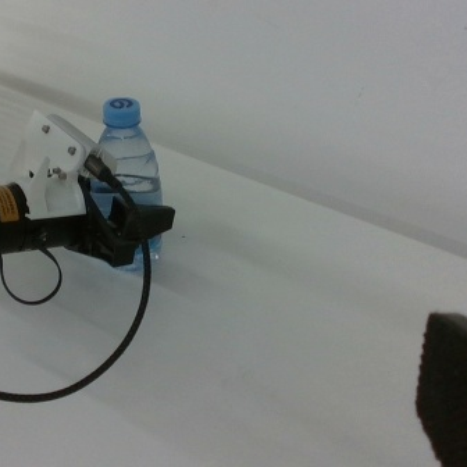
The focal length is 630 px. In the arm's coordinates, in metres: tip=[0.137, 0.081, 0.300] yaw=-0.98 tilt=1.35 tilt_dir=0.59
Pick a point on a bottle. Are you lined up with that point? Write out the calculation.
Bottle: pixel (124, 142)
Going straight down, the gripper lands: below the picture
Error right in the picture ≈ -0.028 m
Error up in the picture ≈ 0.397 m
Picture right, in the arm's axes = (cos(yaw), sin(yaw)) = (cos(-0.98), sin(-0.98)) = (0.557, -0.830)
Picture up, in the arm's axes = (-sin(yaw), cos(yaw)) = (0.830, 0.557)
Move = error right × picture right + error up × picture up = -0.028 × (0.557, -0.830) + 0.397 × (0.830, 0.557) = (0.314, 0.244) m
Goal = tip + move = (0.137, 0.081) + (0.314, 0.244) = (0.451, 0.325) m
Distance to move = √(0.314² + 0.244²) = 0.398 m
Lined up (within 0.02 m)? 0.398 ≥ 0.02, so no
